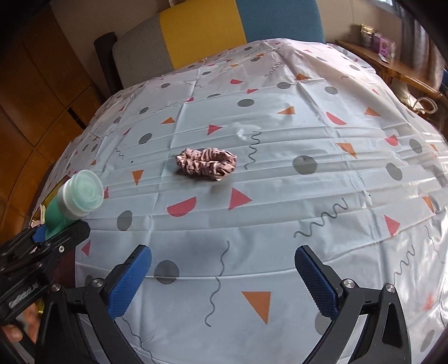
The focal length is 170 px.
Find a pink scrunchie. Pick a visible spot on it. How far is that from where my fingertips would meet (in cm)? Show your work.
Where the fingertips would meet: pixel (224, 243), depth ≈ 12.9 cm
Pink scrunchie: pixel (207, 163), depth ≈ 20.4 cm
Forward = object depth - fingertip depth = 20.4 - 12.9 = 7.5 cm
Right of the fingertips ≈ -1.9 cm
Down from the fingertips ≈ -7.5 cm
Distance = sqrt(forward^2 + right^2 + down^2) = sqrt(7.5^2 + (-1.9)^2 + (-7.5)^2) = 10.8 cm
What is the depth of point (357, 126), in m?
0.19
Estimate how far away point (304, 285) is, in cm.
12.5
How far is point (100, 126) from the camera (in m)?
0.45
